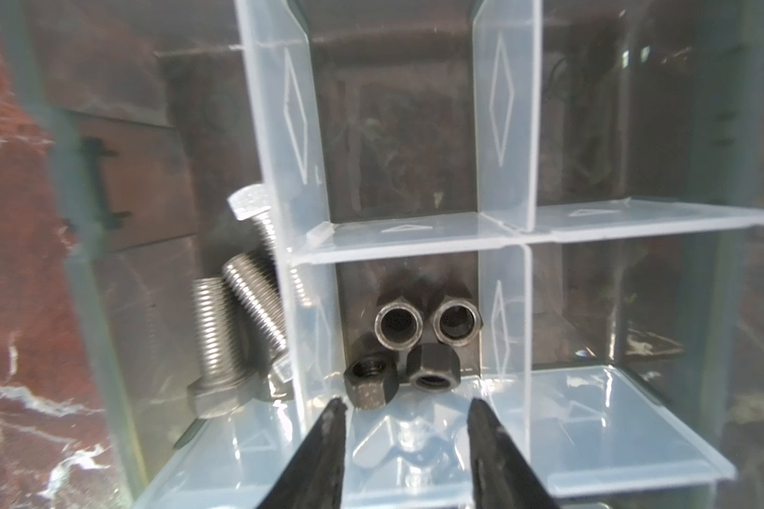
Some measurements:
<question>Exceeds 1 cm in width: the dark hex nut at (x=434, y=361)? (Y/N)</question>
<answer>Y</answer>
<question>For this image, determine the depth of the grey organizer box at (x=614, y=443). In cm, please.</question>
<answer>About 10.5 cm</answer>
<question>distance camera the dark hex nut at (x=434, y=361)
In cm, please.</question>
<answer>About 12.7 cm</answer>
